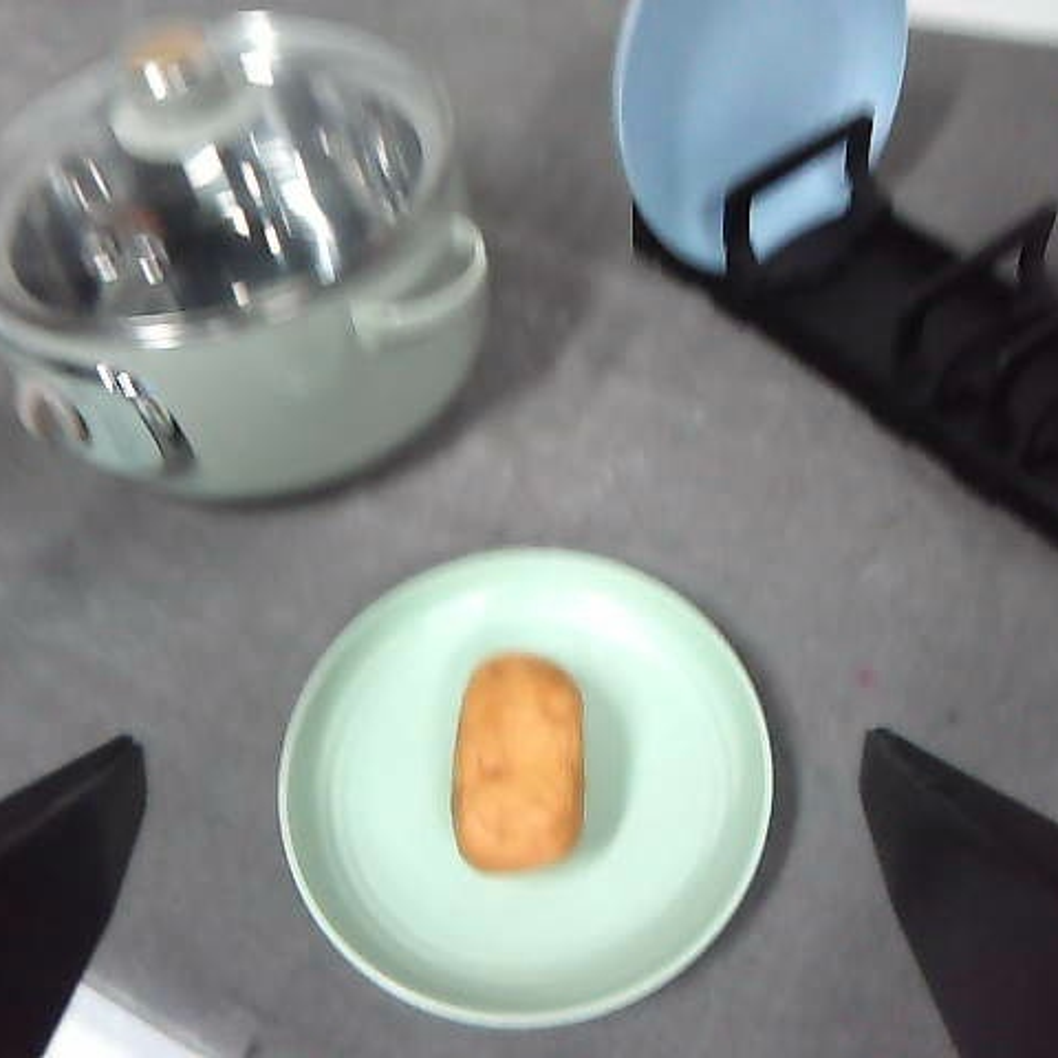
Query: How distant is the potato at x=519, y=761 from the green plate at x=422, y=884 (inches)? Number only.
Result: 2.8
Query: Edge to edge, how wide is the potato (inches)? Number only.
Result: 1.9
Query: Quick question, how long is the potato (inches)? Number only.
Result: 3.4
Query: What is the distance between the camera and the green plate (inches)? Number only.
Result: 15.8
